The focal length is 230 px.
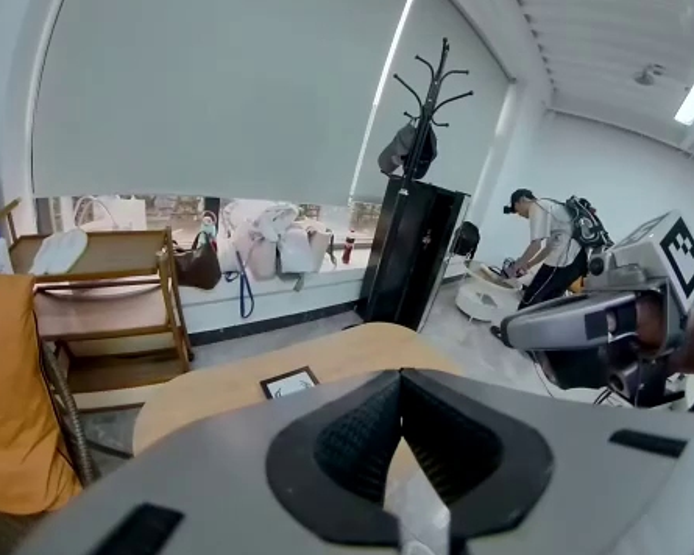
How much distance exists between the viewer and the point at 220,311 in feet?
3.93

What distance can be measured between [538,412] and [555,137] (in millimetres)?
3958

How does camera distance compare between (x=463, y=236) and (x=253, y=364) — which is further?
(x=463, y=236)

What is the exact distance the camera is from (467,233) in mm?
2289

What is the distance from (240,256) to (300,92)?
0.90 meters

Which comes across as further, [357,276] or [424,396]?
[357,276]

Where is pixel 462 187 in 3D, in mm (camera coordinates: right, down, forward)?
(1206, -951, 2173)

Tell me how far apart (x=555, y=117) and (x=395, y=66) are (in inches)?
114.03

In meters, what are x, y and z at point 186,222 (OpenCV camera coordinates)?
(-0.852, -0.266, 1.145)

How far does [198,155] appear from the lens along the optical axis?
0.96 m

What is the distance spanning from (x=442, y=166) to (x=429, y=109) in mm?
1064

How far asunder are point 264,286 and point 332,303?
51.5 centimetres

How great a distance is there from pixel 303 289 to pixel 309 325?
0.907ft

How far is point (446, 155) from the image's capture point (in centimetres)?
178.5

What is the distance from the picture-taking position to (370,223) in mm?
1902

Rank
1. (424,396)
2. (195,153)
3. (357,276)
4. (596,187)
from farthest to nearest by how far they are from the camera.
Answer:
(596,187)
(357,276)
(195,153)
(424,396)

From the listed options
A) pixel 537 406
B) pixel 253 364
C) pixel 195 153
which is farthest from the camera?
pixel 195 153

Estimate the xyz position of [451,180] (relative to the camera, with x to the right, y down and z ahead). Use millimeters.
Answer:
(992, -945, 1995)

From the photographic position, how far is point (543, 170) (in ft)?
7.63

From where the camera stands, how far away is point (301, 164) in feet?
4.07

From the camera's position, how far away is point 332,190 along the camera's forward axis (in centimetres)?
143.1

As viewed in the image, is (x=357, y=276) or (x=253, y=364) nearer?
(x=253, y=364)

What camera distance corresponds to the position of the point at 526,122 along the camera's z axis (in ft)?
6.42
